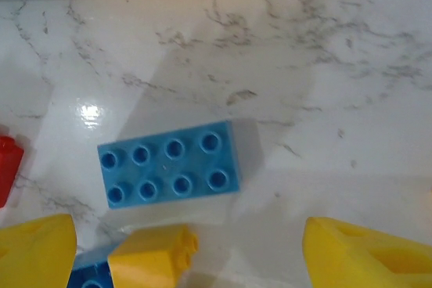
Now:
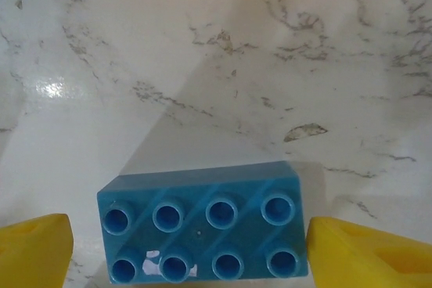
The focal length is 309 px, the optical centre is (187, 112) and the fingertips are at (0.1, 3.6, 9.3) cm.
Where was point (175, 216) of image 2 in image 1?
[145, 154]
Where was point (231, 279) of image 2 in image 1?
[186, 194]
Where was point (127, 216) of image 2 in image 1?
[115, 156]
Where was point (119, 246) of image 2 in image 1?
[113, 180]
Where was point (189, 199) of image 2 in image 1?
[155, 143]
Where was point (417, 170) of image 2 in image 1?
[323, 116]
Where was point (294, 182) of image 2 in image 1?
[223, 125]
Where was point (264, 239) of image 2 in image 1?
[205, 166]
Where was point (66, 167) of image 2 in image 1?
[80, 138]
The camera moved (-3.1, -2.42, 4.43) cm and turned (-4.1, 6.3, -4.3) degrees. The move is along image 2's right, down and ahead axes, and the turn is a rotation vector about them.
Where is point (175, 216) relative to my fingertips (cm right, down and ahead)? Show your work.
In image 1: (145, 154)
Lens distortion: small
Corrected for the turn = (145, 154) rotated by (4.1, -6.3, 4.3) degrees = (108, 128)
Shift in y = 128 − 216 = -88 px
Pixels from centre = 128 − 112 = 16 px
Depth = (focal length × move down − pixels from centre × move ahead) / shift = (309 × (-2.42) − 16 × 4.43) / (-88) = (-747.78 − 70.88) / (-88) = -818.66 / (-88) = 9.3 cm
Right of the camera = (x − centre x) × depth / focal length = (175 − 187) × 9.3 / 309 = -0.4 cm
Down from the camera = (y − centre y) × depth / focal length = (216 − 112) × 9.3 / 309 = 3.1 cm
Offset = (right, down, depth) − fingertips = (-0.4, 3.1, 9.3) − (0.1, 3.6, 9.3) = (-0.5, -0.5, 0.0) cm
Would the fingertips close on that exact spot? yes
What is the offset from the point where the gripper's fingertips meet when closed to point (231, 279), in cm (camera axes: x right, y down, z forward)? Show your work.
In image 1: (186, 194)
Lens distortion: small
Corrected for the turn = (186, 194) rotated by (4.1, -6.3, 4.3) degrees = (147, 170)
Shift in y = 170 − 279 = -109 px
Pixels from centre = 170 − 112 = 58 px
Depth = (focal length × move down − pixels from centre × move ahead) / shift = (309 × (-2.42) − 58 × 4.43) / (-109) = (-747.78 − 256.94) / (-109) = -1004.72 / (-109) = 9.2 cm
Right of the camera = (x − centre x) × depth / focal length = (231 − 187) × 9.2 / 309 = 1.3 cm
Down from the camera = (y − centre y) × depth / focal length = (279 − 112) × 9.2 / 309 = 5.0 cm
Offset = (right, down, depth) − fingertips = (1.3, 5.0, 9.2) − (0.1, 3.6, 9.3) = (1.2, 1.4, -0.1) cm
Would the fingertips close on that exact spot? maybe
